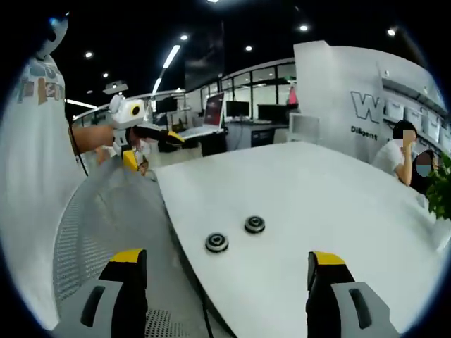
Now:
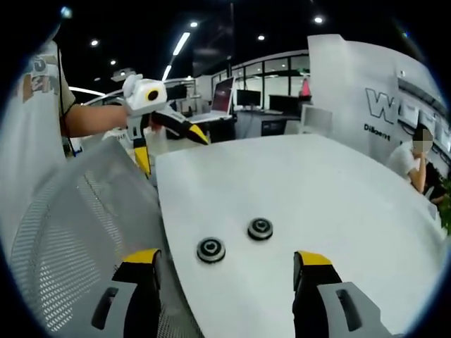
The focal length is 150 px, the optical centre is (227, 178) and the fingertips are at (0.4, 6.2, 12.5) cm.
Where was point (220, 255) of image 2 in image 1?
[224, 245]
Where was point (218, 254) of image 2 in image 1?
[223, 245]
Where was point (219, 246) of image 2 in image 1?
[223, 239]
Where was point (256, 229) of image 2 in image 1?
[252, 224]
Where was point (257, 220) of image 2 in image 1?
[252, 218]
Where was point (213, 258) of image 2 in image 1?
[219, 248]
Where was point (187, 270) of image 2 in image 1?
[199, 260]
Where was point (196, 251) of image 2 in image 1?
[205, 243]
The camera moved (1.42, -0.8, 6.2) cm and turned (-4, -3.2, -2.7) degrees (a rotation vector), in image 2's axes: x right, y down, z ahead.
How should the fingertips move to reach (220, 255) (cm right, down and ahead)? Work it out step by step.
Match in image 1: (224, 245)
Lens distortion: too large to triangulate
Estimated depth ≈ 19.1 cm
Right of the camera ≈ -1.0 cm
Down from the camera ≈ 10.8 cm
Offset = (right, down, depth) − fingertips = (-1.0, 10.8, 19.1) − (0.4, 6.2, 12.5) = (-1.4, 4.6, 6.6) cm
Between the fingers? no
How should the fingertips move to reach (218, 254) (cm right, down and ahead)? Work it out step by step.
Match in image 1: (223, 245)
Lens distortion: too large to triangulate
Estimated depth ≈ 19.1 cm
Right of the camera ≈ -1.2 cm
Down from the camera ≈ 10.7 cm
Offset = (right, down, depth) − fingertips = (-1.2, 10.7, 19.1) − (0.4, 6.2, 12.5) = (-1.6, 4.5, 6.6) cm
Between the fingers? no
